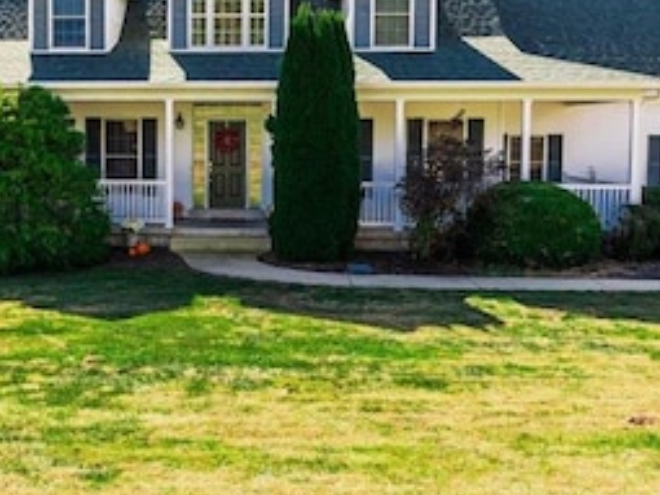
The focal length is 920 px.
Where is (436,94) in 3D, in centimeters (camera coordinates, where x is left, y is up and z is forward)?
(-197, 293, 1782)

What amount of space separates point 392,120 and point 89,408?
13.0 meters

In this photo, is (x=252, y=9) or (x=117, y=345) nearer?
(x=117, y=345)

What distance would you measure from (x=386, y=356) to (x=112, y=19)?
39.1ft

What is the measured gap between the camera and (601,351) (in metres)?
10.5

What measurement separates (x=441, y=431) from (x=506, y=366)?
2532 mm

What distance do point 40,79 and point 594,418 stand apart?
512 inches

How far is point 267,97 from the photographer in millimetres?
17924

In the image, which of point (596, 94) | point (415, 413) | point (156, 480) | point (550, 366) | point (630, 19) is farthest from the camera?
point (630, 19)

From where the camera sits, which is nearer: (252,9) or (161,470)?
(161,470)

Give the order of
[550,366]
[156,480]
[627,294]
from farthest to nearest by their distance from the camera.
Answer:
[627,294] > [550,366] > [156,480]

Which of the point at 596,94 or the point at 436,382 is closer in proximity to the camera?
the point at 436,382

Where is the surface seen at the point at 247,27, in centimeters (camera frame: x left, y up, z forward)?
(174, 462, 1897)

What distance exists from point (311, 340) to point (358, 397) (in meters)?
2.28

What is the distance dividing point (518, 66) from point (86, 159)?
926 centimetres

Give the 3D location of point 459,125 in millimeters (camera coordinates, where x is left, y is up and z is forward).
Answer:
(-2686, 2622, 20054)

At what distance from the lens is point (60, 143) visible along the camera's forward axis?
598 inches

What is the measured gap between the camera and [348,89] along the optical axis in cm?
1587

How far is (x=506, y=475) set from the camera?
20.5 feet

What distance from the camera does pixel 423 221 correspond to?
1610 centimetres

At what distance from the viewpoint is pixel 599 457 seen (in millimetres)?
6774

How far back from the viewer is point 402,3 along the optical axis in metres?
19.2

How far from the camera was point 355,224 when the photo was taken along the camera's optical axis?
16.3 m
